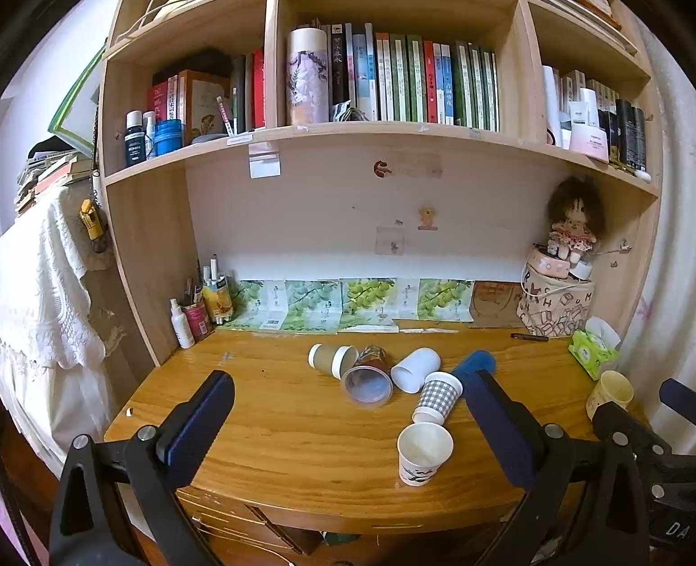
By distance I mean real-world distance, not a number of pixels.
[request] Between the spot at pixel 408,497 and the spot at pixel 421,191, how far is it?
[reply] Approximately 24 in
[request] How much distance lies between the spot at pixel 377,344 and the spot at pixel 315,235, point to point?
[reply] Approximately 12 in
[request] distance camera the spot at pixel 253,154
[reply] Approximately 24 in
[request] At what distance from the camera does the spot at pixel 174,377 appear?
[reply] Approximately 20 in
[request] If you measured straight from the spot at pixel 253,154 to the spot at pixel 174,377 with a ruler, what would you get?
[reply] Approximately 22 in
[request] Work out whether the spot at pixel 408,497 or the spot at pixel 377,344 is the more distant one.
[reply] The spot at pixel 377,344
